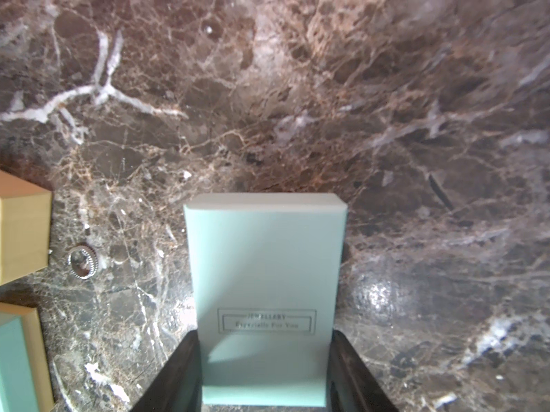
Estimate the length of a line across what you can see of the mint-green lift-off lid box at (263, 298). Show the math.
Physical size ≈ 4.9 cm
Opposite edges: (194, 298), (335, 300)
Size in the image = sqrt((335 - 194)^2 + (300 - 298)^2) = 141 px
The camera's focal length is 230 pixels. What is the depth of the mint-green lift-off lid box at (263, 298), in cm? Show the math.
Distance from the camera = focal length * physical size / size in the image = 230 * 4.9 / 141 = 8.0 cm
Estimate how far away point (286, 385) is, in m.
0.091
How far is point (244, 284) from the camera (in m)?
0.080
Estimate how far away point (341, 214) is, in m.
0.073
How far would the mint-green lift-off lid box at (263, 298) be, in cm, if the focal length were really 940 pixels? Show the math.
Distance from the camera = focal length * physical size / size in the image = 940 * 4.9 / 141 = 32.7 cm
